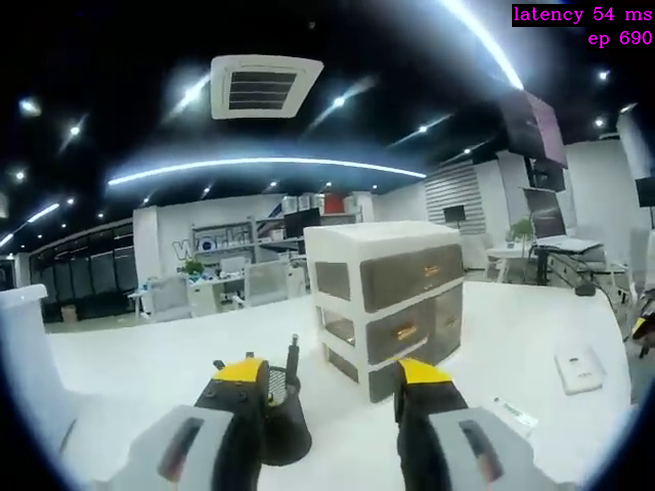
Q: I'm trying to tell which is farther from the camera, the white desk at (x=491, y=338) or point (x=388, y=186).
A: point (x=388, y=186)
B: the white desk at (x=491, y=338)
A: A
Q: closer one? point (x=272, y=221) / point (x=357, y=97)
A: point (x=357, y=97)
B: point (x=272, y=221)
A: A
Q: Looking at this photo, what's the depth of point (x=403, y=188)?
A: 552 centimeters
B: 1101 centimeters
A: A
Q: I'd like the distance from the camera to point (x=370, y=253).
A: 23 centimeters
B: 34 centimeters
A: A
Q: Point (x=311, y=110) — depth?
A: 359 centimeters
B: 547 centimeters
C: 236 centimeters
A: C
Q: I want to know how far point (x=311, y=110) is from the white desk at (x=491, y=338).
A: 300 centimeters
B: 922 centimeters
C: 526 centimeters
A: A
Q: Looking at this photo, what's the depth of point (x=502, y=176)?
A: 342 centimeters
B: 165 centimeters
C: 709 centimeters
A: A
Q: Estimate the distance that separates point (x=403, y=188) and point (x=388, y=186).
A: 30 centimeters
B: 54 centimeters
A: B
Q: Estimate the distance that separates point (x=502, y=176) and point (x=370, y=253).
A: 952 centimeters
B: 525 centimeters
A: B
